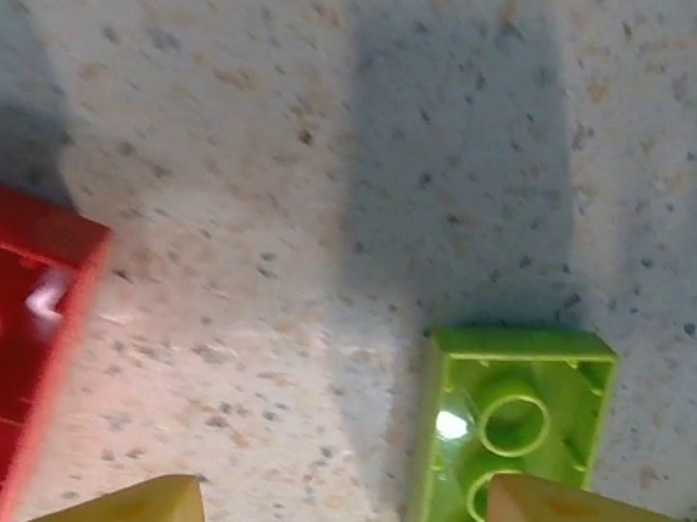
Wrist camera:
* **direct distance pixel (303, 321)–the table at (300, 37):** 5.0 cm
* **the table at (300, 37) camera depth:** 11.0 cm
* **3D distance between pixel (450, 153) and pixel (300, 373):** 5.0 cm
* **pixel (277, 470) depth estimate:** 13.7 cm
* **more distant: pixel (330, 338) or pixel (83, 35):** pixel (330, 338)
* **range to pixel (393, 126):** 11.6 cm
